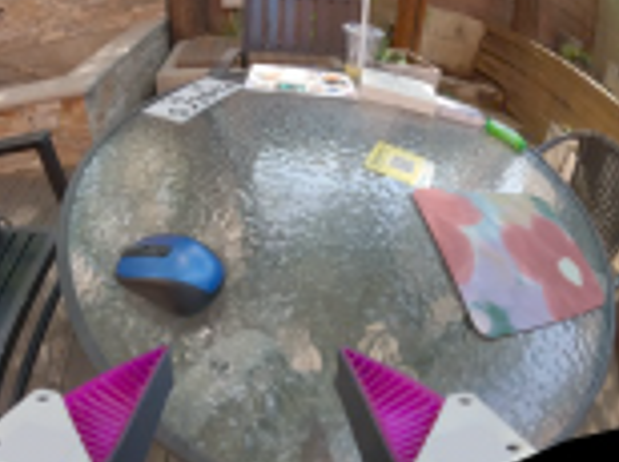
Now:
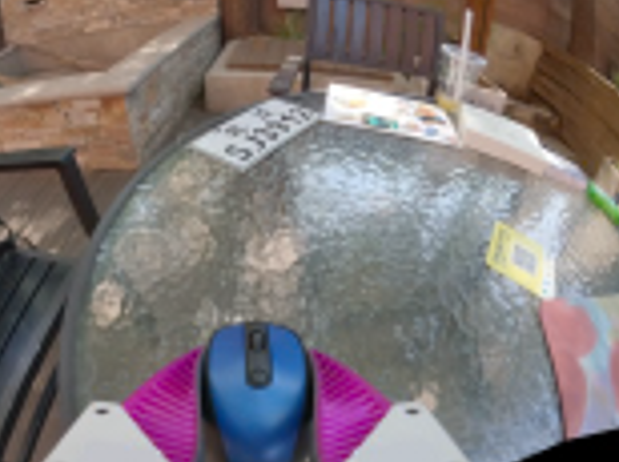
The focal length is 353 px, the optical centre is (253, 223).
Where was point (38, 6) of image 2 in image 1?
out of view
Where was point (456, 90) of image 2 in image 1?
[359, 59]
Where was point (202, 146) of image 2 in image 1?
[149, 111]
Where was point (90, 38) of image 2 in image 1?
[46, 47]
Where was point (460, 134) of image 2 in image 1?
[359, 90]
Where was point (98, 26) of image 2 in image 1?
[53, 35]
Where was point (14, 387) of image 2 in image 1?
[4, 335]
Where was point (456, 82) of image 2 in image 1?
[359, 53]
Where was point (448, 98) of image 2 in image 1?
[352, 66]
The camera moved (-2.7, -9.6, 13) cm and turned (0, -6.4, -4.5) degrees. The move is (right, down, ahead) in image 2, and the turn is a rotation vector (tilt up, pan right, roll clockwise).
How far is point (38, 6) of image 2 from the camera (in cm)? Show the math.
In image 1: out of view, so can't triangulate
Depth ≈ 262.1 cm
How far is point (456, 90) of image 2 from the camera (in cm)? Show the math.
In image 1: (359, 59)
Lens distortion: too large to triangulate
Depth ≈ 49.6 cm
